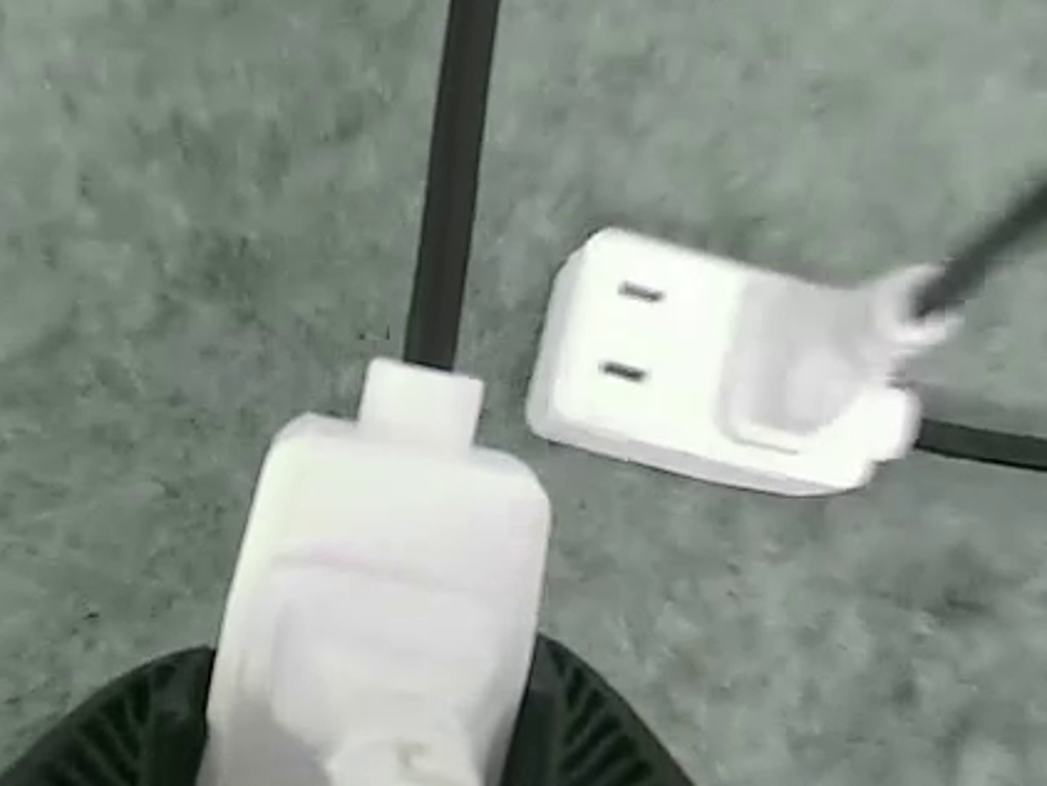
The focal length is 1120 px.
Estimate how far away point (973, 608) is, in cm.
18.4
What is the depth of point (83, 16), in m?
0.177
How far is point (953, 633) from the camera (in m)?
0.183
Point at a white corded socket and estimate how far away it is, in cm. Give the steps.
Position in the image: (378, 559)
Edge pixels: (224, 620), (523, 682)
Span in pixels = √((523 − 224)² + (682 − 620)²) = 305 px
Actual span ≈ 3.2 cm
Distance from the camera = focal length × actual span / span in pixels = 1120 × 3.2 / 305 = 11.8 cm
